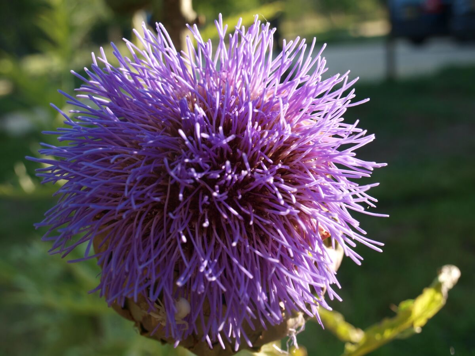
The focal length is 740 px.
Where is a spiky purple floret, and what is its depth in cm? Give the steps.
Position in the image: (211, 176)
Edge pixels: (40, 150), (373, 205)
Apparent size = √((373 − 40)² + (205 − 150)²) = 338 px
Physical size ≈ 12.0 cm
Depth = focal length × physical size / apparent size = 740 × 12.0 / 338 = 26.3 cm
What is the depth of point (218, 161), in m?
0.264
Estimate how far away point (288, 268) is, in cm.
26.2
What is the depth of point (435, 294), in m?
0.304
